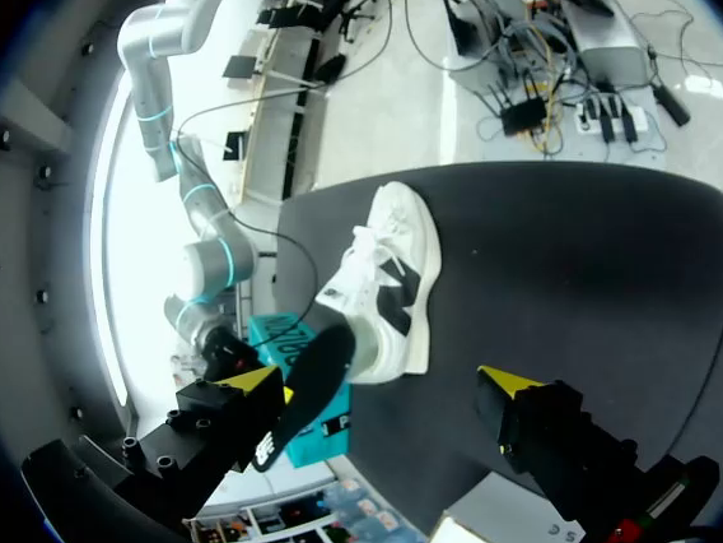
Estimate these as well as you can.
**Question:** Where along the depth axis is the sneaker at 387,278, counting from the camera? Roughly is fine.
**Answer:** It's 14 in away.

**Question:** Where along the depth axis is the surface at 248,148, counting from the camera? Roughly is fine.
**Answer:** It's 90 in away.

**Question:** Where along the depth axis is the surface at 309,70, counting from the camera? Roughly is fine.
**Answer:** It's 117 in away.

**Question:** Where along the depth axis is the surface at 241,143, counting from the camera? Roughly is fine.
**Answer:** It's 98 in away.

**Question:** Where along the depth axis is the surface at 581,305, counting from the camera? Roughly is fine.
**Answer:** It's 8 in away.

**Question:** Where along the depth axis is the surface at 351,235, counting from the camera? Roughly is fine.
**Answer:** It's 22 in away.

